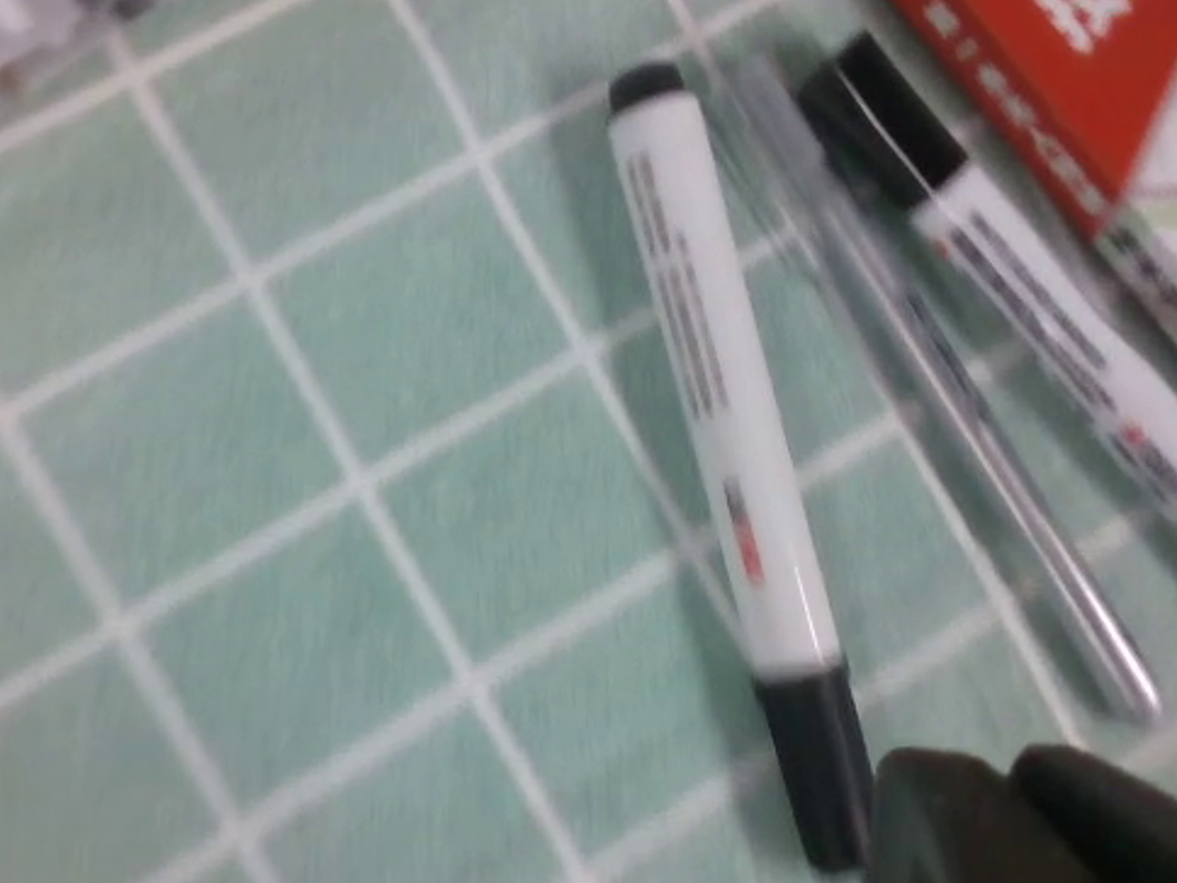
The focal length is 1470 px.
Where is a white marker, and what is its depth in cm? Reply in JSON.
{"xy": [662, 144], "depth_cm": 24.1}
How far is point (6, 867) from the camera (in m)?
0.21
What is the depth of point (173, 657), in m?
0.22
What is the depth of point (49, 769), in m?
0.22
